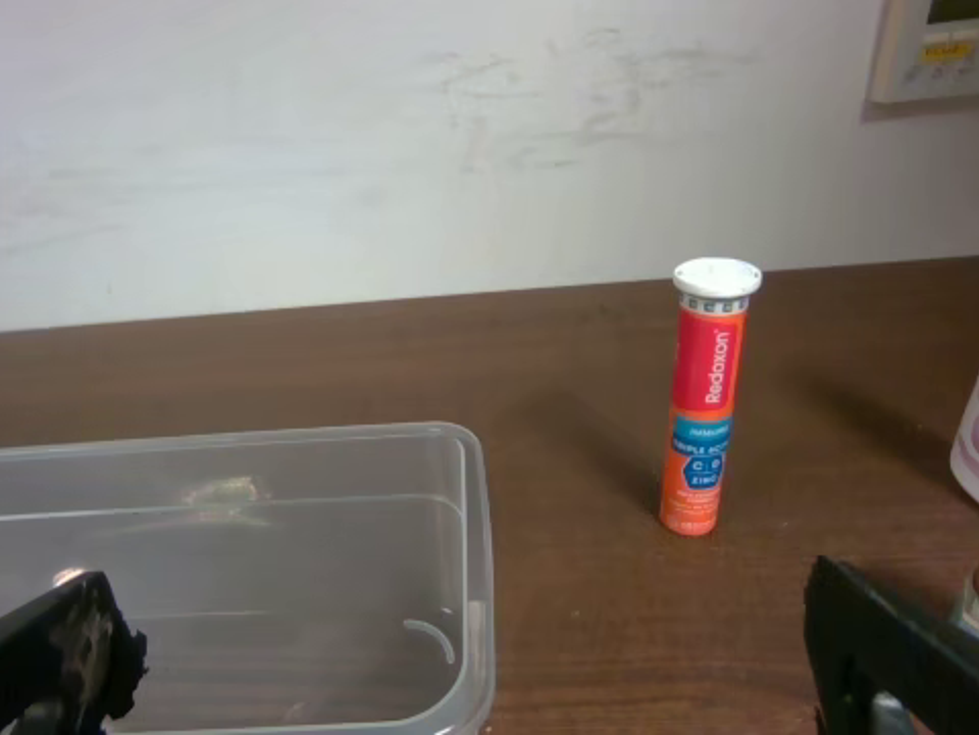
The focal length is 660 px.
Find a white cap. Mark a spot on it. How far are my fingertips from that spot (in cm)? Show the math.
Where the fingertips would meet: pixel (433, 608), depth ≈ 9.5 cm
White cap: pixel (710, 276), depth ≈ 27.5 cm
Ahead = object depth - fingertip depth = 27.5 - 9.5 = 18.0 cm
Right of the fingertips ≈ 11.5 cm
Down from the fingertips ≈ -7.2 cm
Straight-line distance = sqrt(ahead^2 + right^2 + down^2) = sqrt(18.0^2 + 11.5^2 + (-7.2)^2) = 22.5 cm
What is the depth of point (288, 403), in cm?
49.1
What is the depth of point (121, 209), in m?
0.618
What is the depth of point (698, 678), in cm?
26.8
